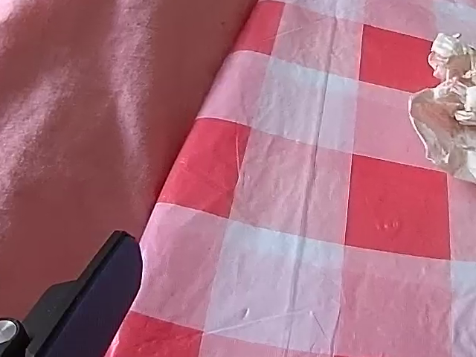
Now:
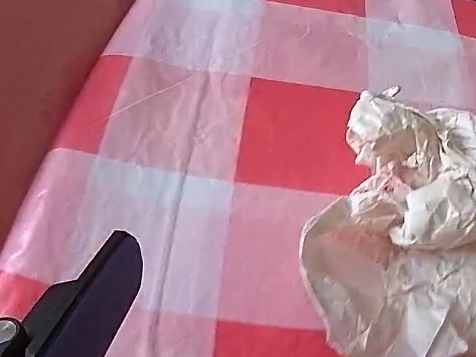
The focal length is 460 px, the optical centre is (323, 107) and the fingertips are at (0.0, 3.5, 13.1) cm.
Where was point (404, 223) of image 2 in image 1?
[465, 105]
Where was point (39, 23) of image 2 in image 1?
out of view
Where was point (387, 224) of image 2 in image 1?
[454, 108]
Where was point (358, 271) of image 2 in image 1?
[439, 130]
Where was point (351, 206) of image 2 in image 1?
[434, 93]
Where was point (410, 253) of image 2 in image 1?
[466, 131]
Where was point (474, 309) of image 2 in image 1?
out of view
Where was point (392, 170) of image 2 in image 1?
[456, 80]
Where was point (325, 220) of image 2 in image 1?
[421, 97]
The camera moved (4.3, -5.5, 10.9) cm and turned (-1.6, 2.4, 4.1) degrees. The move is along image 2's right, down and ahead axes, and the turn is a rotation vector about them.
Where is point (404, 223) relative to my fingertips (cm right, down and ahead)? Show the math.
In image 1: (465, 105)
Lens distortion: small
Without the rotation = (465, 105) rotated by (1.6, -2.4, -4.1) degrees = (443, 83)
Disparity in y = 83 - 223 = -140 px
Pixels from centre = 83 - 107 = -24 px
Depth = (focal length · move down - pixels from centre · move ahead) / disparity = (460 · (-5.5) - (-24) · 10.9) / (-140) = (-2530 - (-261.6)) / (-140) = -2268.4 / (-140) = 16.2 cm
Right of the camera ≈ 3.0 cm
Down from the camera ≈ 4.2 cm
From the fingertips = (right, down, depth) - fingertips = (3.0, 4.2, 16.2) - (0.0, 3.5, 13.1) = (3.0, 0.7, 3.1) cm
If I closed now, would that point be between the fingertips? no
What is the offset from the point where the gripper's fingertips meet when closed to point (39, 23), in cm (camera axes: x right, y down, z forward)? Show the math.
In image 1: out of view, so can't triangulate
Depth by eye ≈ 18.2 cm
Right of the camera ≈ -13.2 cm
Down from the camera ≈ -3.9 cm
From the fingertips = (right, down, depth) - fingertips = (-13.2, -3.9, 18.2) - (0.0, 3.5, 13.1) = (-13.2, -7.4, 5.1) cm
If I closed now, would that point be between the fingertips? no
